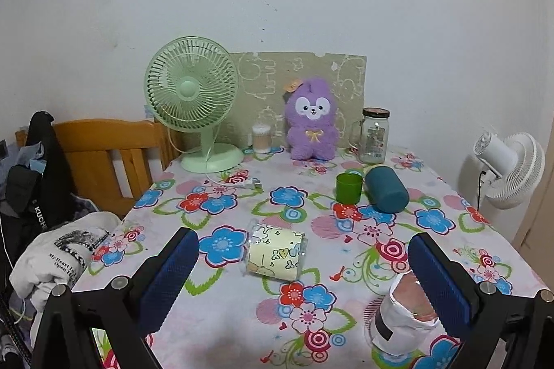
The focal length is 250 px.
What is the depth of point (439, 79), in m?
0.72
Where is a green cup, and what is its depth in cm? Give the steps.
Position in the image: (348, 183)
Edge pixels: (347, 204), (350, 172)
Size in the image = sqrt((350 - 347)^2 + (204 - 172)^2) = 32 px
Physical size: about 6.4 cm
Depth = focal length * physical size / size in the image = 250 * 6.4 / 32 = 50.0 cm
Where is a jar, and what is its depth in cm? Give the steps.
Position in the image: (368, 139)
Edge pixels: (365, 163), (372, 107)
Size in the image = sqrt((372 - 365)^2 + (163 - 107)^2) = 56 px
Physical size: about 14.6 cm
Depth = focal length * physical size / size in the image = 250 * 14.6 / 56 = 65.2 cm
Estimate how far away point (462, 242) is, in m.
0.34
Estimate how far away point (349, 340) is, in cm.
21.1
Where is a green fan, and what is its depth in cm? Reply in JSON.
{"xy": [191, 76], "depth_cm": 46.3}
